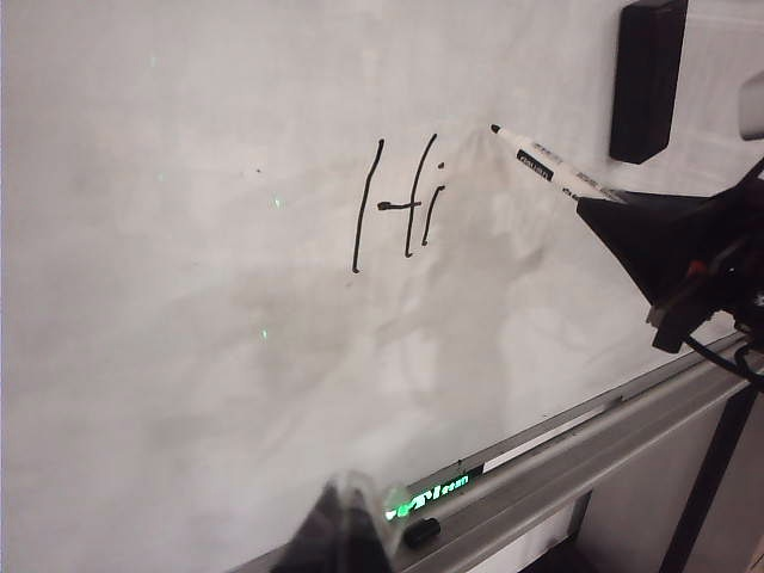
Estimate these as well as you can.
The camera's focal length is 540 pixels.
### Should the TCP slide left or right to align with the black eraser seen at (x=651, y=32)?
right

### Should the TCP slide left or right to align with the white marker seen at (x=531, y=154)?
right

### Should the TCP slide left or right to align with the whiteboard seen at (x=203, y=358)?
left

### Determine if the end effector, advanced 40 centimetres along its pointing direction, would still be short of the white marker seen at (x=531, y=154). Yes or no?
no

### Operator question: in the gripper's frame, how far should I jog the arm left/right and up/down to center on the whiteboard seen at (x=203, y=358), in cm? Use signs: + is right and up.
-9.9, -10.5

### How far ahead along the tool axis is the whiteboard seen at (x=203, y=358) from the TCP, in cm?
18.4

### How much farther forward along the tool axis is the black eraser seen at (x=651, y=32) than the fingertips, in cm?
37.3

